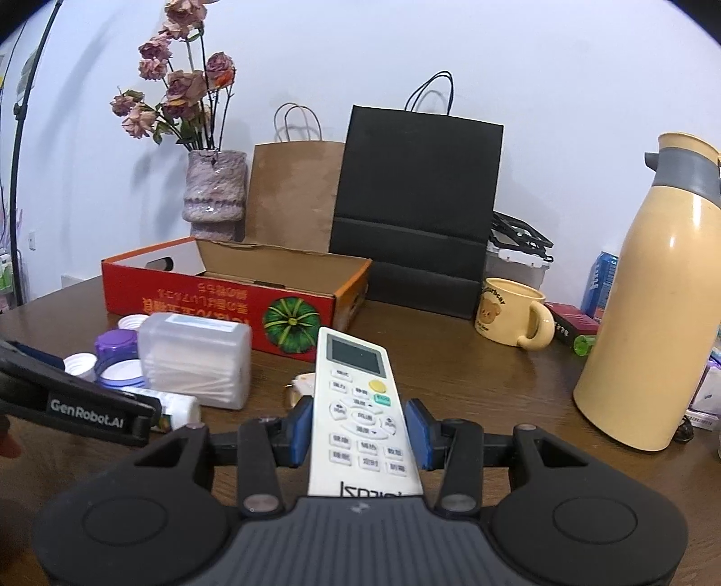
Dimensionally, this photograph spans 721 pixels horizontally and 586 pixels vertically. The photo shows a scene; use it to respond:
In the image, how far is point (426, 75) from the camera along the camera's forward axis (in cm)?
51.0

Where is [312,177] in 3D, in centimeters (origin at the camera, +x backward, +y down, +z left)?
(-57.1, -27.1, 9.1)

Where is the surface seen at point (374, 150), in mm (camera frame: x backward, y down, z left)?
(-493, -283, -19)

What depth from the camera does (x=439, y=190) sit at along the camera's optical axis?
1.597 ft

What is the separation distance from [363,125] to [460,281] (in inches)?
11.99

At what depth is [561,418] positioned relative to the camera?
0.930 ft

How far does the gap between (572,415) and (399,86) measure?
62.6 cm

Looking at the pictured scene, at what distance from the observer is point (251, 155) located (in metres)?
0.642

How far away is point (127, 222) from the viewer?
78.1 cm

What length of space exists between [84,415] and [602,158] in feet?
2.634

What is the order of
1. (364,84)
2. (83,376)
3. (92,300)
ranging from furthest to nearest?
(364,84) → (92,300) → (83,376)

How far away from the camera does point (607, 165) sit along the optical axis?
479 mm

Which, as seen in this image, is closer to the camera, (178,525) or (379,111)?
(178,525)

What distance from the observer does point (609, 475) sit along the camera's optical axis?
5.4 cm

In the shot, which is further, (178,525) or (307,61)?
(307,61)

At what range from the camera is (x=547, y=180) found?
0.529 m

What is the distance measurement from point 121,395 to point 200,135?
2.057 feet

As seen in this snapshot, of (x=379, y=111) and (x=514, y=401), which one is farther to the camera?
(x=379, y=111)

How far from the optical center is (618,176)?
479 millimetres

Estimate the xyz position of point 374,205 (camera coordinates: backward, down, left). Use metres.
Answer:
(-0.519, -0.193, -0.020)

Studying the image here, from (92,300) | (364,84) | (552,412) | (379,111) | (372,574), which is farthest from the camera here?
(364,84)

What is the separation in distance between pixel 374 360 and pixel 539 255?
0.435 metres

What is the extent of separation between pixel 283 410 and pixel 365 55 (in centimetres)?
67.1
